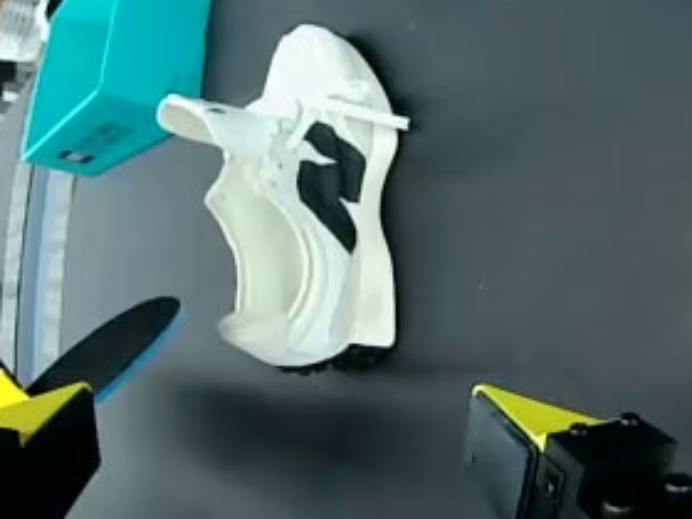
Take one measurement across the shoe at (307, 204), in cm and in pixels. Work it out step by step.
Physical size: about 25.6 cm
Opposite edges: (269, 74), (355, 366)
Size in the image = sqrt((355 - 269)^2 + (366 - 74)^2) = 304 px
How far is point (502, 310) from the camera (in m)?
0.315
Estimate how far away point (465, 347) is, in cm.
32.9
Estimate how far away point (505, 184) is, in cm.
32.9
